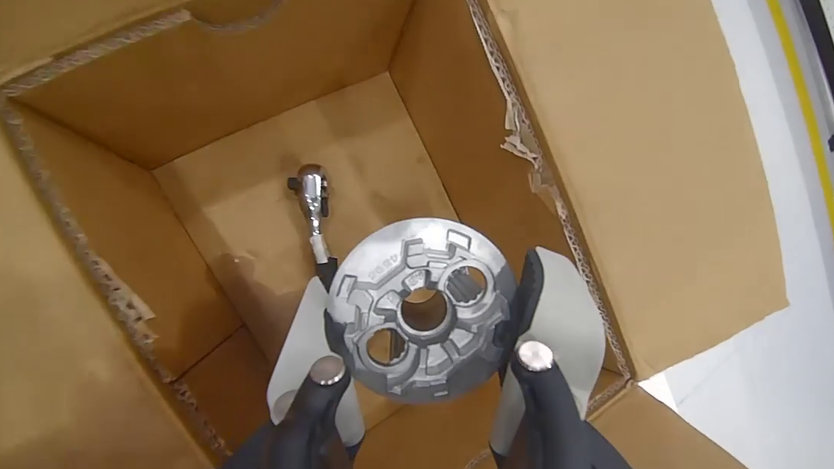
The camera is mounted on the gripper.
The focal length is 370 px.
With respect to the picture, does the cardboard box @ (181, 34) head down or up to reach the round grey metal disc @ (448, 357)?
Down.
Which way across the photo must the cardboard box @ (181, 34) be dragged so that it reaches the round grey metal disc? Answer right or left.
Right.
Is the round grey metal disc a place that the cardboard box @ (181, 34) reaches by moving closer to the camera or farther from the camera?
Closer.
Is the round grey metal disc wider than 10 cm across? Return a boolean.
False
